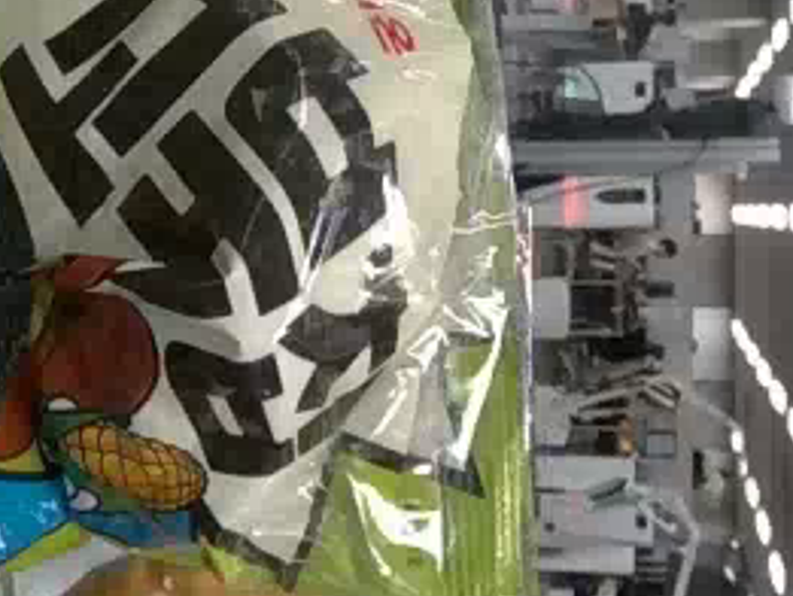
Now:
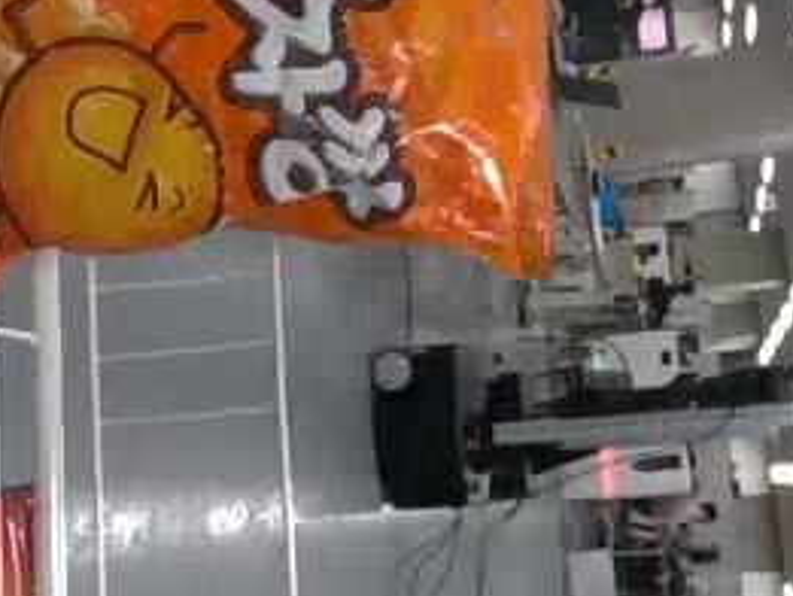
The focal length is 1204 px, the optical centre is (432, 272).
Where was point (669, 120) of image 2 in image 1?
out of view
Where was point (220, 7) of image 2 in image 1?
out of view
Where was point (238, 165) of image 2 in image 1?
out of view
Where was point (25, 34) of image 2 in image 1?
out of view
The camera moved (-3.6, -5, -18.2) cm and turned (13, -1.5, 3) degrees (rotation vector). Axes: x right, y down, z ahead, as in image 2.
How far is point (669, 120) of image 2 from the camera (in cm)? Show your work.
In image 1: out of view, so can't triangulate
Depth ≈ 632.7 cm
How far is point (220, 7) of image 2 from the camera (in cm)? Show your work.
In image 1: out of view, so can't triangulate
Depth ≈ 39.6 cm
